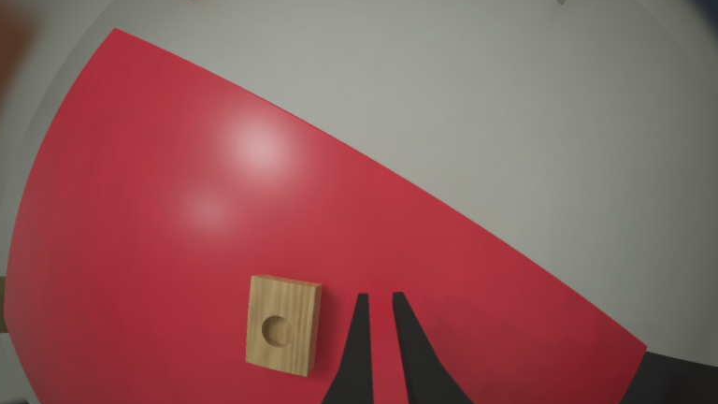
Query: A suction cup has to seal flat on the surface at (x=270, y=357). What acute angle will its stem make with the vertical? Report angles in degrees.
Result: 0
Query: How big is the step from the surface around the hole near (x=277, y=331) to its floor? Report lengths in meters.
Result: 0.010
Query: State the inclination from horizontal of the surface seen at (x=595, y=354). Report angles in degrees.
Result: 0
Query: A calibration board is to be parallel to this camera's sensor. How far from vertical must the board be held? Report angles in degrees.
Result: 78
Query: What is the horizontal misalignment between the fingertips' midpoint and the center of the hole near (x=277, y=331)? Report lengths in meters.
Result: 0.082
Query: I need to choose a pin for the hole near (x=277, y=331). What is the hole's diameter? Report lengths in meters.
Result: 0.026
